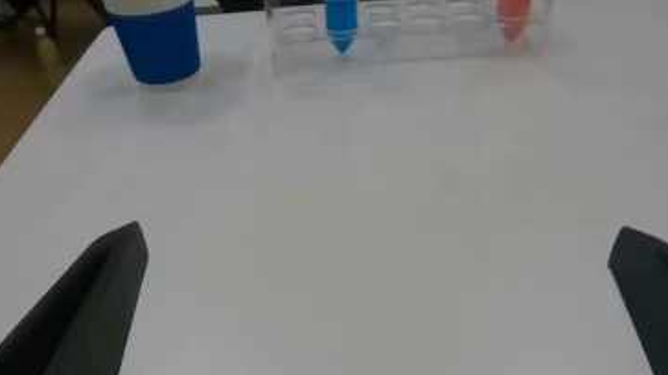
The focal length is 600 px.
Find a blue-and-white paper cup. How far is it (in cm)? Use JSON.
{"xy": [148, 2], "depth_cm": 45.6}
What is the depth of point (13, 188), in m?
0.412
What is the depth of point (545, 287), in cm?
30.9
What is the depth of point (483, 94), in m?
0.468
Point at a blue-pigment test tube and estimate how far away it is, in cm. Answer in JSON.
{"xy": [339, 32], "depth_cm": 50.9}
